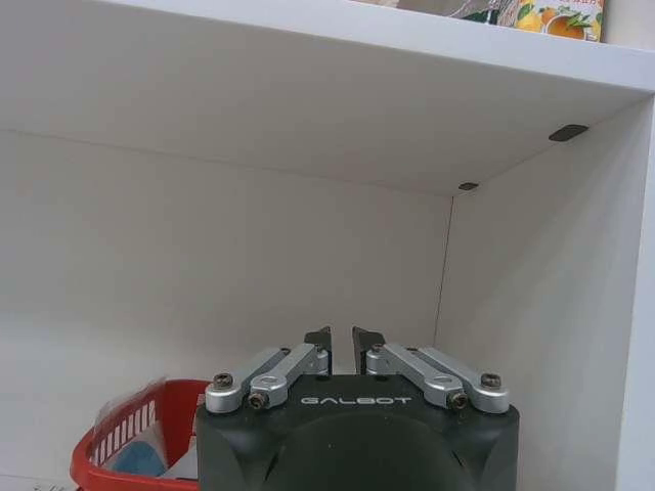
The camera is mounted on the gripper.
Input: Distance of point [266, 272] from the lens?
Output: Close to 38.7 cm.
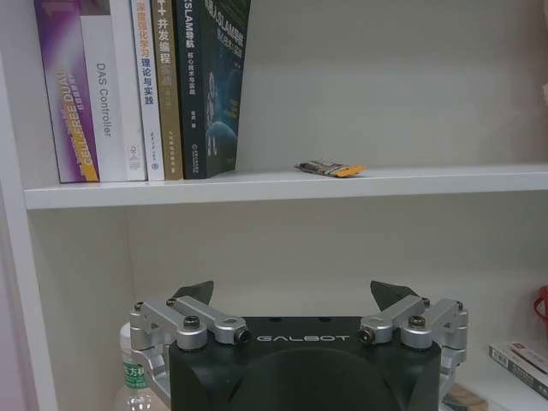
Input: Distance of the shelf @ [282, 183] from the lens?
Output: Close to 32.2 cm.
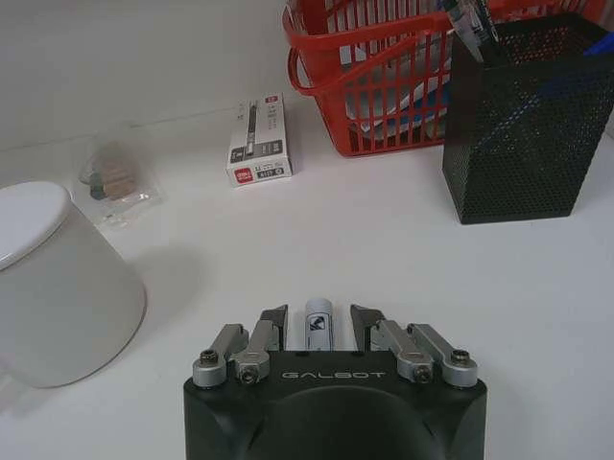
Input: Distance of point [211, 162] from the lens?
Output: Close to 39.8 cm.
